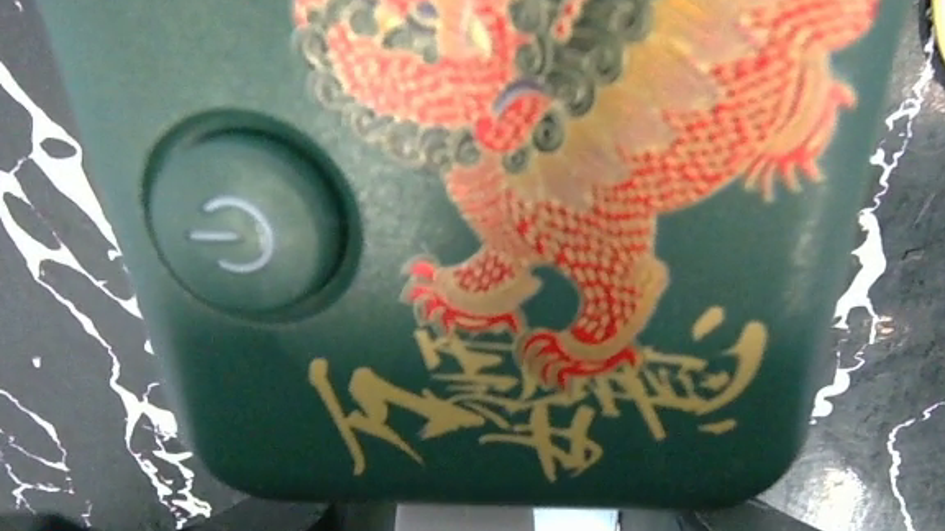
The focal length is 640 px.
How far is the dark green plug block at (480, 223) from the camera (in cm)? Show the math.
Actual size ~ 5.3 cm
Edges: (114, 223), (853, 223)
Size in the image = 853 - 114 = 739 px
Depth = focal length * actual size / size in the image = 640 * 5.3 / 739 = 4.6 cm
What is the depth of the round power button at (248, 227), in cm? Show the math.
Actual size ~ 1.2 cm
Edges: (218, 134), (276, 310)
Size in the image = sqrt((276 - 218)**2 + (310 - 134)**2) = 185 px
Depth = focal length * actual size / size in the image = 640 * 1.2 / 185 = 4.2 cm
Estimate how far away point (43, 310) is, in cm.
14.9
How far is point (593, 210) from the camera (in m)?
0.04
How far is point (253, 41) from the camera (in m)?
0.04
